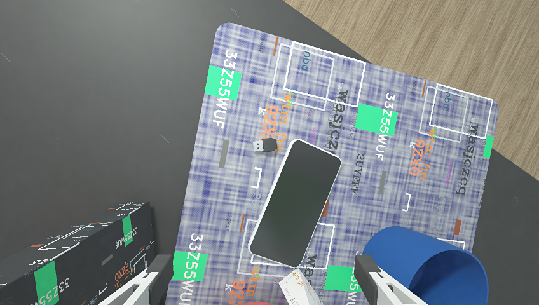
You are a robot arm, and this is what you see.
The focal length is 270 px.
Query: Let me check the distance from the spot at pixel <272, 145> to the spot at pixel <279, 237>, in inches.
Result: 4
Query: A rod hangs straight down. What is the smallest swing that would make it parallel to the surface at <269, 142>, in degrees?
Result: 89
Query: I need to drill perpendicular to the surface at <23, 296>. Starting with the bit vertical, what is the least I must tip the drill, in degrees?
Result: 79
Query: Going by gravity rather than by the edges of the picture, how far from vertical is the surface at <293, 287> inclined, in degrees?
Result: 0
